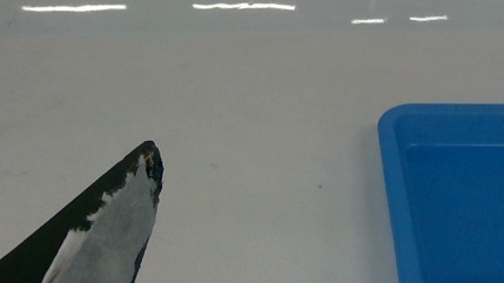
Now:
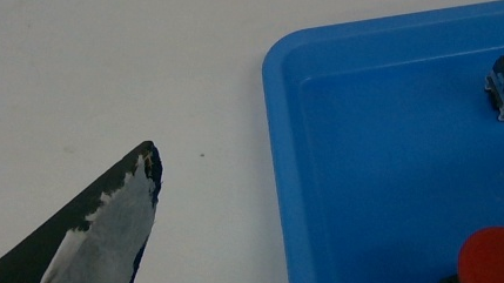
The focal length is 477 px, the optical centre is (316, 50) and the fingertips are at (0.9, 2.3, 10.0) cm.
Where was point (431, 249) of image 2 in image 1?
out of view
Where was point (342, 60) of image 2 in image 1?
[443, 134]
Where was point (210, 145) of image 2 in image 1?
[328, 180]
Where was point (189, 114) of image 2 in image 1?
[311, 157]
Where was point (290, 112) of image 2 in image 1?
[401, 159]
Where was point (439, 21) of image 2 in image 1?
out of view
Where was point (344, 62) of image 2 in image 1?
[444, 136]
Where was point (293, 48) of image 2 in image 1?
[403, 115]
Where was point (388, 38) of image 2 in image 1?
[483, 120]
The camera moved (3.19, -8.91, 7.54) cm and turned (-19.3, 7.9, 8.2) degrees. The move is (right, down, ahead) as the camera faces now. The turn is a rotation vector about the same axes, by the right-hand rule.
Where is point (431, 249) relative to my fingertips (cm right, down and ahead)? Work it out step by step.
Same point in image 1: out of view, so can't triangulate
Depth ≈ 26.6 cm
Right of the camera = (x − centre x) × depth ÷ focal length = (431 − 316) × 26.6 ÷ 477 = 6.4 cm
Down from the camera = (y − centre y) × depth ÷ focal length = (249 − 50) × 26.6 ÷ 477 = 11.1 cm
Offset = (right, down, depth) − fingertips = (6.4, 11.1, 26.6) − (0.9, 2.3, 10.0) = (5.5, 8.8, 16.6) cm
Is that point where the fingertips would close? no
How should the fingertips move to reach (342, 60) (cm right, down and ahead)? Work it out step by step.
Same point in image 1: (443, 134)
Lens distortion: small
Corrected for the turn = (443, 134) rotated by (19.3, -7.9, -8.2) degrees = (374, -42)
Parallax in y = -42 − 60 = -102 px
Pixels from centre = -42 − 50 = -92 px
Depth = (focal length × move down − pixels from centre × move ahead) ÷ parallax = (477 × (-8.91) − (-92) × 7.54) ÷ (-102) = (-4250.07 − (-693.68)) ÷ (-102) = -3556.39 ÷ (-102) = 34.9 cm
Right of the camera = (x − centre x) × depth ÷ focal length = (342 − 316) × 34.9 ÷ 477 = 1.9 cm
Down from the camera = (y − centre y) × depth ÷ focal length = (60 − 50) × 34.9 ÷ 477 = 0.7 cm
Offset = (right, down, depth) − fingertips = (1.9, 0.7, 34.9) − (0.9, 2.3, 10.0) = (1.0, -1.6, 24.9) cm
Is that point where the fingertips would close? no
